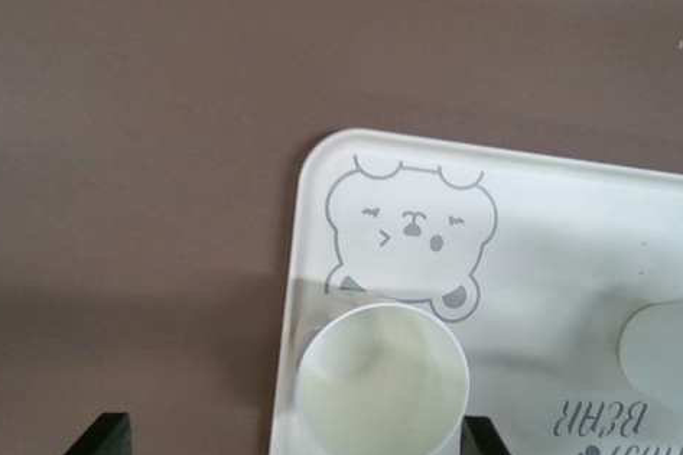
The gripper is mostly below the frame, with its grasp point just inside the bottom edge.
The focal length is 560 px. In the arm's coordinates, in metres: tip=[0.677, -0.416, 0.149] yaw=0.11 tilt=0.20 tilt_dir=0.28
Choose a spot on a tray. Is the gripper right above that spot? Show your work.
Tray: pixel (536, 253)
Where the gripper would land: (260, 333)
Error right in the image ≈ 0.165 m
Error up in the image ≈ 0.038 m
Image right, in the arm's axes = (cos(yaw), sin(yaw)) = (cos(0.11), sin(0.11)) = (0.994, 0.110)
Image up, in the arm's axes = (-sin(yaw), cos(yaw)) = (-0.110, 0.994)
Move = error right * image right + error up * image up = 0.165 * (0.994, 0.110) + 0.038 * (-0.110, 0.994) = (0.160, 0.056) m
Goal = tip + move = (0.677, -0.416) + (0.160, 0.056) = (0.837, -0.360) m
Distance to move = sqrt(0.160^2 + 0.056^2) = 0.170 m
Lined up (within 0.02 m)? 0.170 >= 0.02, so no
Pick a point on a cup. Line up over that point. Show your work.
Cup: pixel (381, 373)
Where the gripper would land: (260, 333)
Error right in the image ≈ 0.067 m
Error up in the image ≈ -0.025 m
Image right, in the arm's axes = (cos(yaw), sin(yaw)) = (cos(0.11), sin(0.11)) = (0.994, 0.110)
Image up, in the arm's axes = (-sin(yaw), cos(yaw)) = (-0.110, 0.994)
Move = error right * image right + error up * image up = 0.067 * (0.994, 0.110) + (-0.025) * (-0.110, 0.994) = (0.069, -0.017) m
Goal = tip + move = (0.677, -0.416) + (0.069, -0.017) = (0.746, -0.433) m
Distance to move = sqrt(0.069^2 + (-0.017)^2) = 0.071 m
Lined up already (within 0.02 m)? 0.071 >= 0.02, so no
